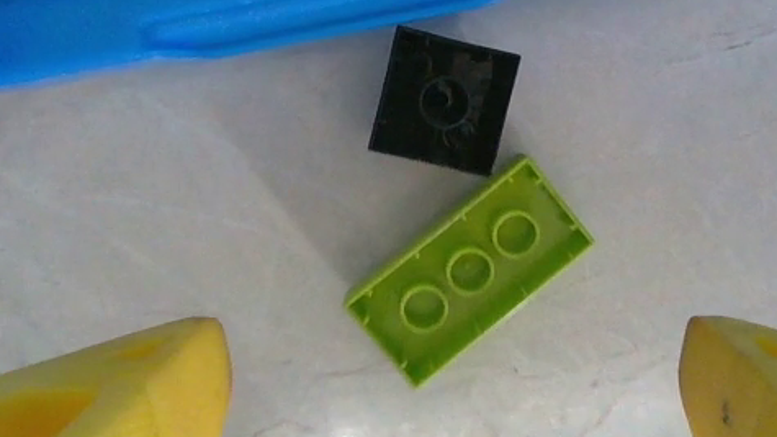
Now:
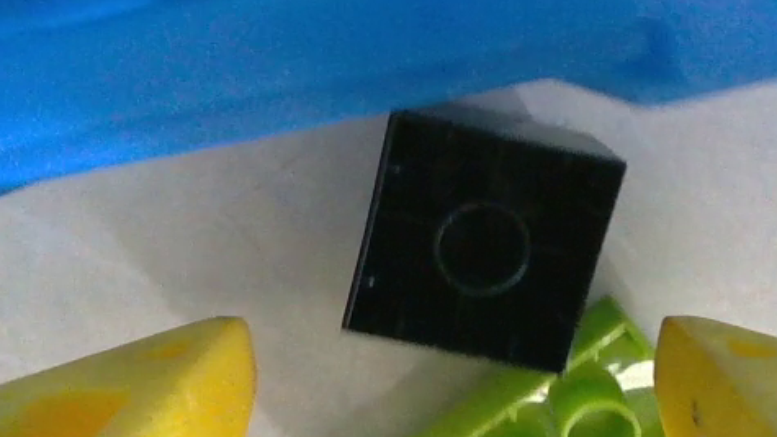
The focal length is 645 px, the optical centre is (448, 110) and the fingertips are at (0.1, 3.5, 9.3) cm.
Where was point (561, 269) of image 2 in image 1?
[488, 115]
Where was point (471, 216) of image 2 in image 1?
[439, 85]
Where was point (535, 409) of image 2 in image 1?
[477, 214]
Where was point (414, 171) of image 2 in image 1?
[408, 61]
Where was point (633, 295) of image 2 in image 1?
[536, 157]
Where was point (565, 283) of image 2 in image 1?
[490, 122]
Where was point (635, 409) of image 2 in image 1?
[536, 217]
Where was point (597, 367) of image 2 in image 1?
[512, 187]
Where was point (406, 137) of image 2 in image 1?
[404, 41]
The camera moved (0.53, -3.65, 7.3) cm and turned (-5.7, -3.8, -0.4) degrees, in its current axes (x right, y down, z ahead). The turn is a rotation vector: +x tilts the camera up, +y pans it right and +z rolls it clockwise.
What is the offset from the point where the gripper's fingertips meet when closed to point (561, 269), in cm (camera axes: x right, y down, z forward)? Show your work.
In image 1: (488, 115)
Lens distortion: small
Corrected for the turn = (488, 115) rotated by (5.7, 3.8, 0.4) degrees = (532, 51)
Disparity in y = 51 - 269 = -218 px
Pixels from centre = 51 - 110 = -59 px
Depth = (focal length * move down - pixels from centre * move ahead) / disparity = (645 * (-3.65) - (-59) * 7.3) / (-218) = (-2354.25 - (-430.7)) / (-218) = -1923.55 / (-218) = 8.8 cm
Right of the camera = (x - centre x) * depth / focal length = (561 - 448) * 8.8 / 645 = 1.5 cm
Down from the camera = (y - centre y) * depth / focal length = (269 - 110) * 8.8 / 645 = 2.2 cm
Offset = (right, down, depth) - fingertips = (1.5, 2.2, 8.8) - (0.1, 3.5, 9.3) = (1.4, -1.3, -0.5) cm
If I closed now, would that point be between the fingertips? maybe
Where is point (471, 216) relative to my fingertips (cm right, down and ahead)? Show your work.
In image 1: (439, 85)
Lens distortion: small
Corrected for the turn = (439, 85) rotated by (5.7, 3.8, 0.4) degrees = (482, 20)
Disparity in y = 20 - 216 = -196 px
Pixels from centre = 20 - 110 = -90 px
Depth = (focal length * move down - pixels from centre * move ahead) / disparity = (645 * (-3.65) - (-90) * 7.3) / (-196) = (-2354.25 - (-657)) / (-196) = -1697.25 / (-196) = 8.7 cm
Right of the camera = (x - centre x) * depth / focal length = (471 - 448) * 8.7 / 645 = 0.3 cm
Down from the camera = (y - centre y) * depth / focal length = (216 - 110) * 8.7 / 645 = 1.4 cm
Offset = (right, down, depth) - fingertips = (0.3, 1.4, 8.7) - (0.1, 3.5, 9.3) = (0.2, -2.1, -0.6) cm
If I closed now, would that point be between the fingertips? no
